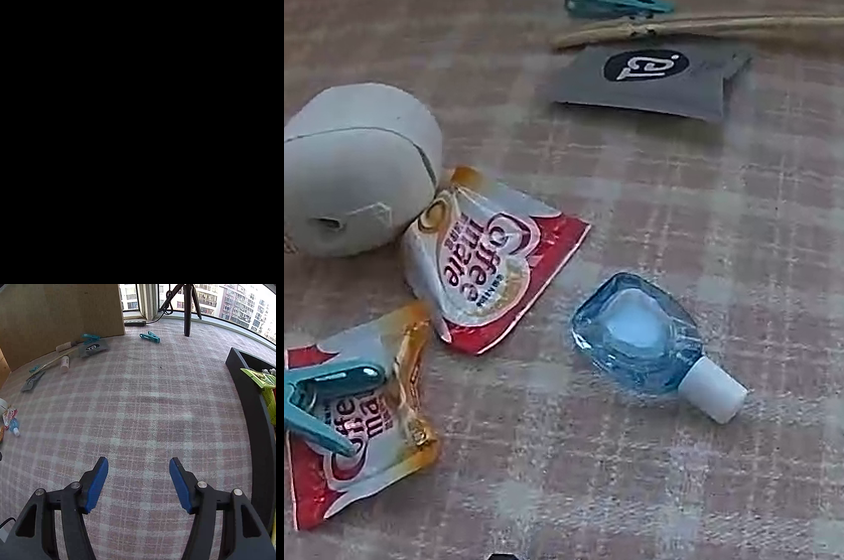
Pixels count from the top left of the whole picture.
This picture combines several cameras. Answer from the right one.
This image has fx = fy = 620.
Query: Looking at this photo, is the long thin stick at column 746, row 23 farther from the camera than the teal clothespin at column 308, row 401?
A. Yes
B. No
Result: A.
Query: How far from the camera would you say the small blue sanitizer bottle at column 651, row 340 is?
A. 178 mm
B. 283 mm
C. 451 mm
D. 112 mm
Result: A.
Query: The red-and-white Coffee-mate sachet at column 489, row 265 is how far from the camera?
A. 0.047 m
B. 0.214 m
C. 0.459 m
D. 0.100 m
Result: B.
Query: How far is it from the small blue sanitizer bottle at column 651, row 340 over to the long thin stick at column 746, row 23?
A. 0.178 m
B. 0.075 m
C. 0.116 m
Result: A.
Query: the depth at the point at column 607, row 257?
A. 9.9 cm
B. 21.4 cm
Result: B.
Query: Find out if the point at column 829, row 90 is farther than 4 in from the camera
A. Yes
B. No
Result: A.
